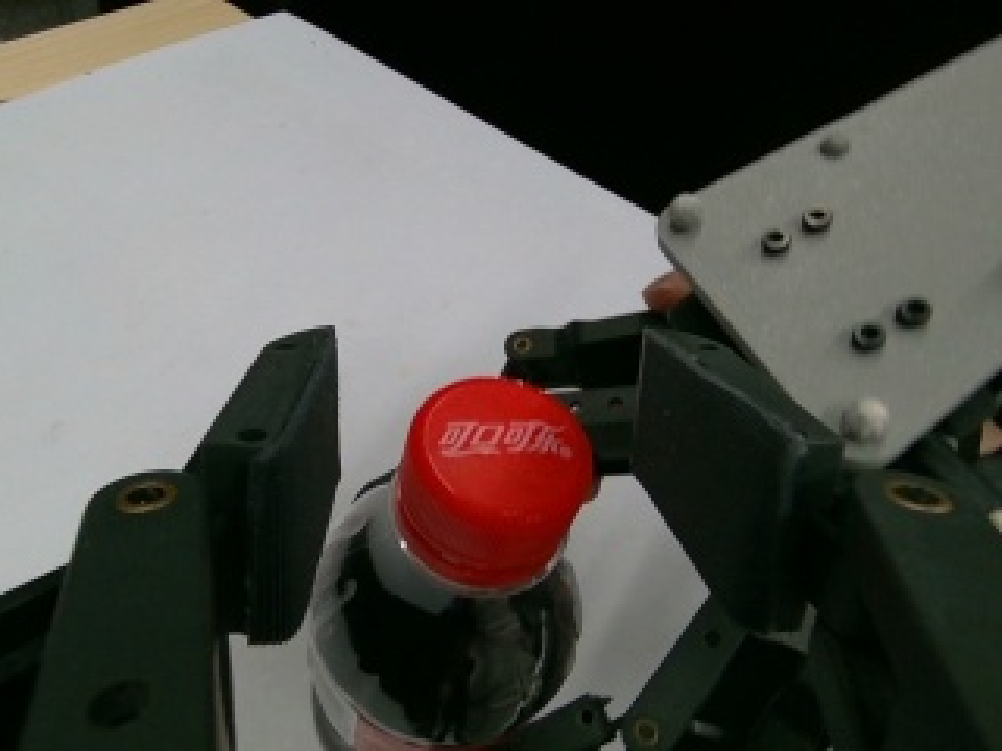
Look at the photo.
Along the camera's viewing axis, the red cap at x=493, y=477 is 10.2 cm out.
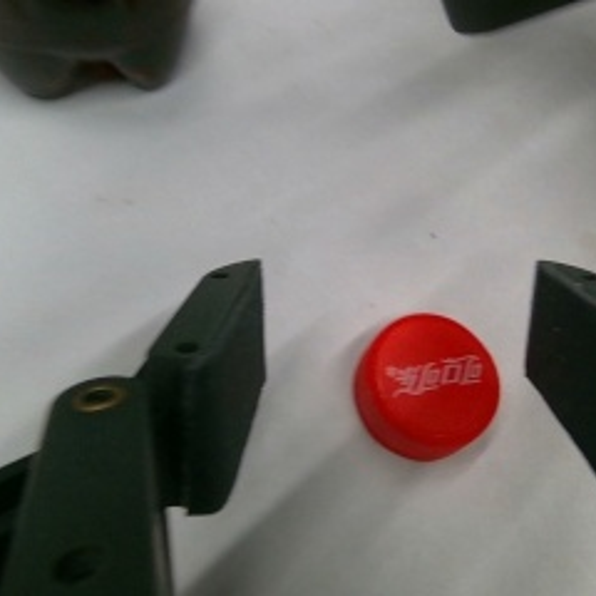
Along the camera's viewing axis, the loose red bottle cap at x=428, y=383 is 11.2 cm out.
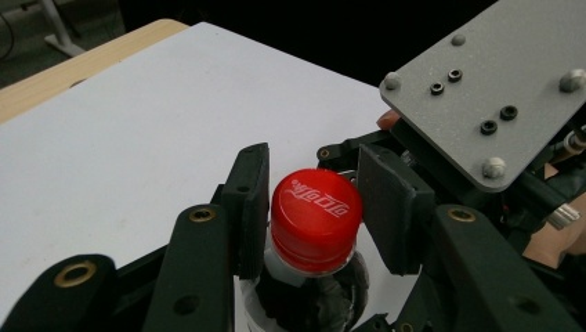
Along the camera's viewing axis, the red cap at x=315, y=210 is 9.6 cm out.
